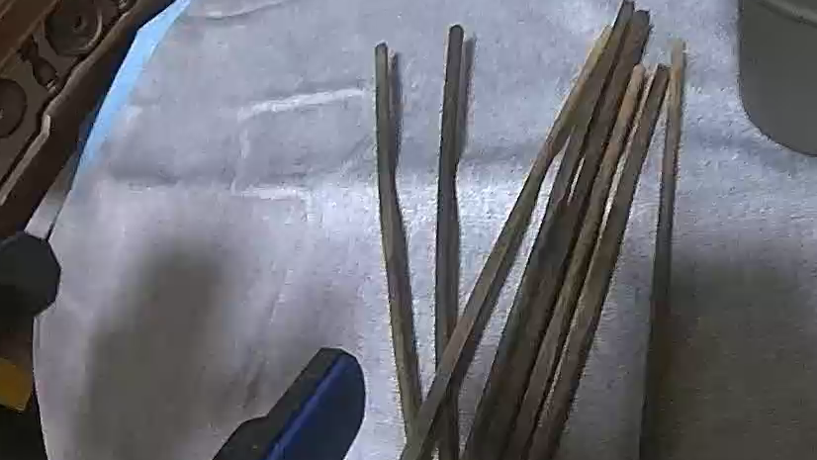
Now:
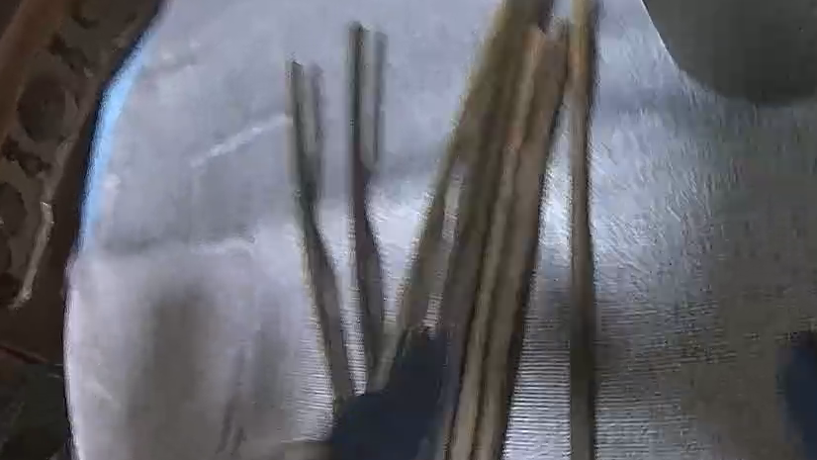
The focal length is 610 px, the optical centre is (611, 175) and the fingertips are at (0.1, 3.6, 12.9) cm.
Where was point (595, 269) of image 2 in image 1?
[671, 260]
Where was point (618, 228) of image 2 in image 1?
[694, 232]
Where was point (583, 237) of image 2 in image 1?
[666, 234]
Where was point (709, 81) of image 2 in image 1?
[775, 134]
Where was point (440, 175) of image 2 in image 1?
[539, 163]
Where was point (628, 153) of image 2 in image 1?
[709, 176]
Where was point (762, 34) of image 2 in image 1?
out of view
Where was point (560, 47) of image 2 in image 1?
[658, 82]
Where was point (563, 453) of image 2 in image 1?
[632, 409]
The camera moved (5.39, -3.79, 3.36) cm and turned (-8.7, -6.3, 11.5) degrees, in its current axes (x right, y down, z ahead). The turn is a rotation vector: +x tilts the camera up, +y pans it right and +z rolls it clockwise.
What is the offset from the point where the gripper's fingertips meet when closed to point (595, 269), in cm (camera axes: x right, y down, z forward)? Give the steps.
Match in image 1: (671, 260)
Lens distortion: small
Without the rotation = (671, 260) rotated by (8.7, 6.3, -11.5) degrees = (745, 147)
Disparity in x = 745 - 595 = 150 px
Pixels from centre = 745 - 611 = 134 px
Depth = (focal length * move right - pixels from centre * move ahead) / disparity = (610 * 5.39 - 134 * 3.36) / 150 = (3287.9 - 450.24) / 150 = 2837.66 / 150 = 18.9 cm
Right of the camera = (x - centre x) * depth / focal length = (595 - 611) * 18.9 / 610 = -0.5 cm
Down from the camera = (y - centre y) * depth / focal length = (269 - 175) * 18.9 / 610 = 2.9 cm
Offset = (right, down, depth) - fingertips = (-0.5, 2.9, 18.9) - (0.1, 3.6, 12.9) = (-0.6, -0.7, 6.0) cm
Between the fingers? no
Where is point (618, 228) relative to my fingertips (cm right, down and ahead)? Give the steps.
Match in image 1: (694, 232)
Lens distortion: small
Without the rotation = (694, 232) rotated by (8.7, 6.3, -11.5) degrees = (764, 115)
Disparity in x = 764 - 618 = 146 px
Pixels from centre = 764 - 611 = 153 px
Depth = (focal length * move right - pixels from centre * move ahead) / disparity = (610 * 5.39 - 153 * 3.36) / 146 = (3287.9 - 514.08) / 146 = 2773.82 / 146 = 19.0 cm
Right of the camera = (x - centre x) * depth / focal length = (618 - 611) * 19.0 / 610 = 0.2 cm
Down from the camera = (y - centre y) * depth / focal length = (228 - 175) * 19.0 / 610 = 1.7 cm
Offset = (right, down, depth) - fingertips = (0.2, 1.7, 19.0) - (0.1, 3.6, 12.9) = (0.1, -1.9, 6.1) cm
Between the fingers? no
